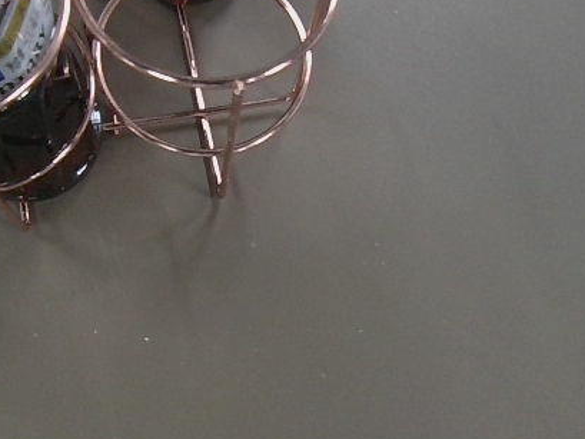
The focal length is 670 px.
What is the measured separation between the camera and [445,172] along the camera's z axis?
33.6 centimetres

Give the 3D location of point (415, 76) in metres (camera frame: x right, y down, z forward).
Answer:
(0.064, -0.074, 0.349)

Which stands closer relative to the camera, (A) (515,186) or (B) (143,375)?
(B) (143,375)

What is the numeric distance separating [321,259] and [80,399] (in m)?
0.124

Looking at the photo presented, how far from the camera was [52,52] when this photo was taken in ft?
0.652

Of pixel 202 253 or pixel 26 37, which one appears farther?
pixel 202 253

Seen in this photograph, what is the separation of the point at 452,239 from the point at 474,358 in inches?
2.24

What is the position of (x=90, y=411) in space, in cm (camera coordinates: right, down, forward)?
(-8.6, 8.2, 27.9)

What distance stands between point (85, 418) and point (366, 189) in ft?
0.545

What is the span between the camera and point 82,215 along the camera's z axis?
0.302 metres

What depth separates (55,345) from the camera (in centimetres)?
28.4

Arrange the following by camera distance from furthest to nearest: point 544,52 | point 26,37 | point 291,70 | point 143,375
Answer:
point 544,52 → point 291,70 → point 143,375 → point 26,37

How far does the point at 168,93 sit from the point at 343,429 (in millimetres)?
178

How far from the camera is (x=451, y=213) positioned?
33.0 cm

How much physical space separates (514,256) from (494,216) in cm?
2.2

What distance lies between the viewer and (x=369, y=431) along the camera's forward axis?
0.295 metres

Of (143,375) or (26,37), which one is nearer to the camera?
(26,37)

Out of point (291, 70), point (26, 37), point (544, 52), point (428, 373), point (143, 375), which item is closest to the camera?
point (26, 37)

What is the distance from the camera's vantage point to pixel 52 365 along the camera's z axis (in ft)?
0.925

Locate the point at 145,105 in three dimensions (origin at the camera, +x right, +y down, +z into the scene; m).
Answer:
(-0.072, -0.056, 0.321)

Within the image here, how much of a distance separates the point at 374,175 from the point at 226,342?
0.357ft

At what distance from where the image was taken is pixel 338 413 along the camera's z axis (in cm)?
29.5

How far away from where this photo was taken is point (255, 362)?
296 millimetres
